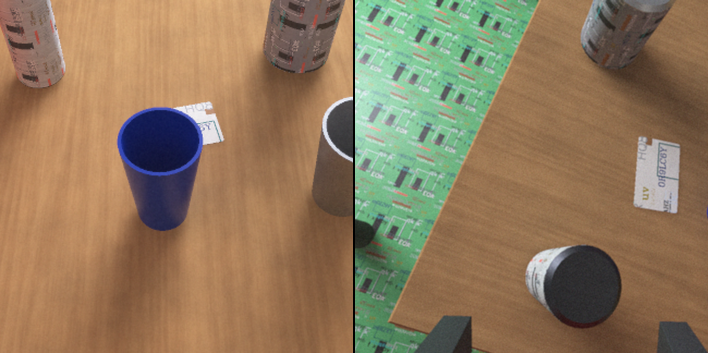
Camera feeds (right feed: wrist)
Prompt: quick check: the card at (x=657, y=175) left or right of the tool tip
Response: right

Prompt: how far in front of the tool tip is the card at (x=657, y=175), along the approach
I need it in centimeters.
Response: 28.5

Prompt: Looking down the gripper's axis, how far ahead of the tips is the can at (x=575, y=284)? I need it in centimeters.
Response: 9.5

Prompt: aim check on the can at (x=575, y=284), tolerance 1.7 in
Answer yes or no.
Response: yes

